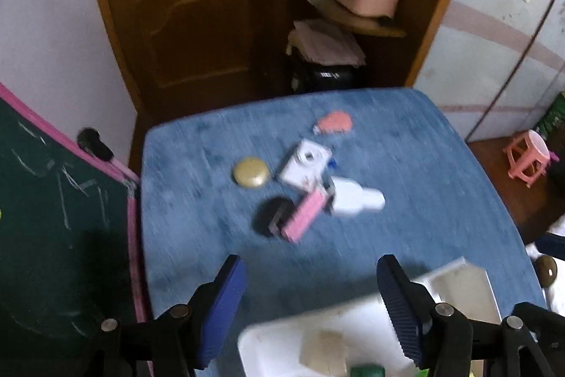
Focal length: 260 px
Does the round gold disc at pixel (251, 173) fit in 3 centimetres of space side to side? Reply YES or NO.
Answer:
NO.
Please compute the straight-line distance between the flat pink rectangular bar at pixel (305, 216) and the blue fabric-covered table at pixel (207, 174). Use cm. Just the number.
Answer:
17.4
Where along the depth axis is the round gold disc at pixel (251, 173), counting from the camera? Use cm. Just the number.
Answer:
38.3
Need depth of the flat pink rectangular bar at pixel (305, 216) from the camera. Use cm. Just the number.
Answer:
35.3
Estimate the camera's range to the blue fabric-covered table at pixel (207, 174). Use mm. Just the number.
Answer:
390
